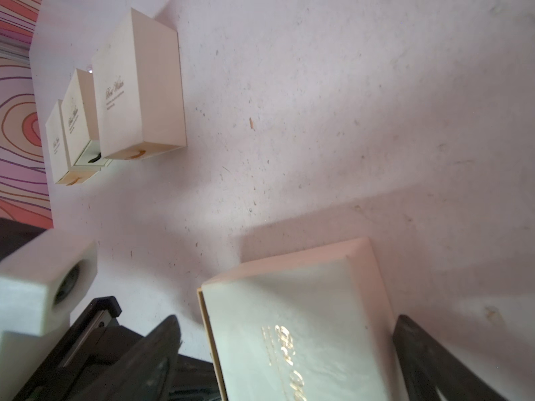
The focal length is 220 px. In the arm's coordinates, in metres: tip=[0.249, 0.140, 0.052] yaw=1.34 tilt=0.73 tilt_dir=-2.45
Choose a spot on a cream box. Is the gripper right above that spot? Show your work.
Cream box: at (68, 174)
Spot straight below the gripper: (297, 320)
Gap right in the image: about -0.385 m
Gap up in the image: about 0.071 m
Image right, in the arm's axes = (cos(yaw), sin(yaw)) = (cos(1.34), sin(1.34)) = (0.229, 0.973)
Image up, in the arm's axes = (-sin(yaw), cos(yaw)) = (-0.973, 0.229)
Move = gap right * image right + gap up * image up = -0.385 * (0.229, 0.973) + 0.071 * (-0.973, 0.229) = (-0.157, -0.358) m
Target = tip + move = (0.249, 0.140) + (-0.157, -0.358) = (0.092, -0.218) m
Distance to move = sqrt((-0.157)^2 + (-0.358)^2) = 0.391 m
Lined up (within 0.02 m)? 0.391 >= 0.02, so no
